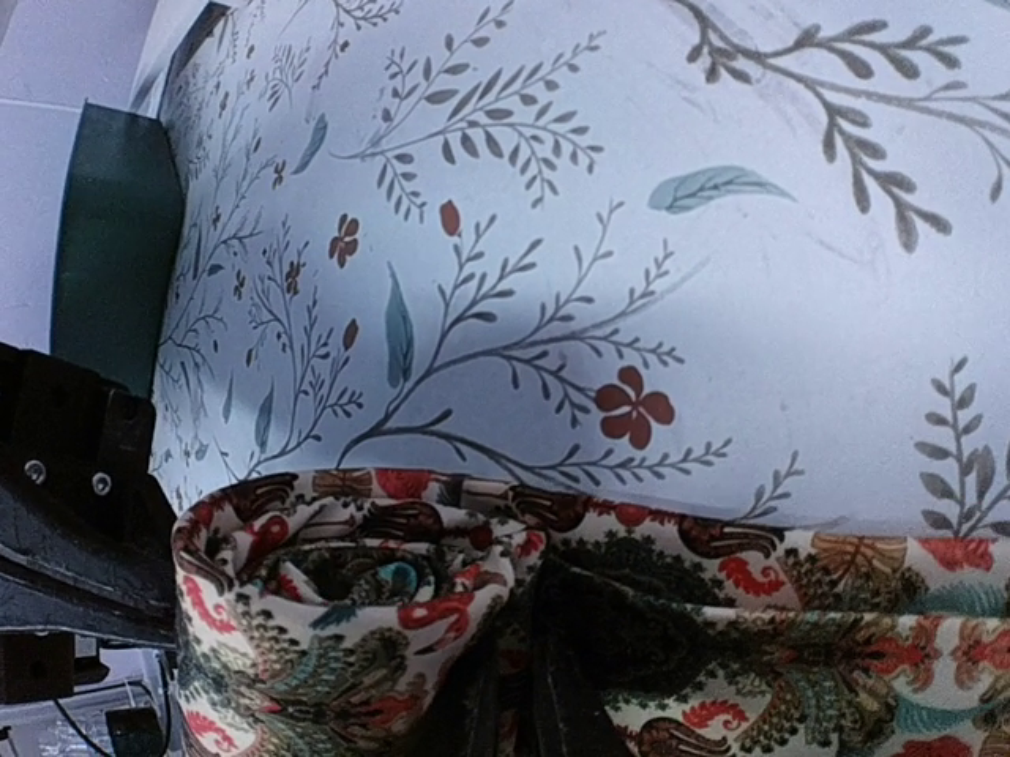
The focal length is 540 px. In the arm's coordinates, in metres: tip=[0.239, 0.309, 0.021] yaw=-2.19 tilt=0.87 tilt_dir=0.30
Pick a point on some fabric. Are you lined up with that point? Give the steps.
Fabric: at (826, 607)
Where the gripper would land, going straight down: (514, 650)
Gap right in the image ≈ 0.054 m
Gap up in the image ≈ 0.015 m
Image right, in the arm's axes = (cos(yaw), sin(yaw)) = (cos(-2.19), sin(-2.19)) = (-0.580, -0.814)
Image up, in the arm's axes = (-sin(yaw), cos(yaw)) = (0.814, -0.580)
Move = gap right × image right + gap up × image up = 0.054 × (-0.580, -0.814) + 0.015 × (0.814, -0.580) = (-0.019, -0.053) m
New position = tip + move = (0.239, 0.309) + (-0.019, -0.053) = (0.220, 0.256) m
Distance to move = √((-0.019)² + (-0.053)²) = 0.056 m
Lined up (within 0.02 m)? 0.056 ≥ 0.02, so no
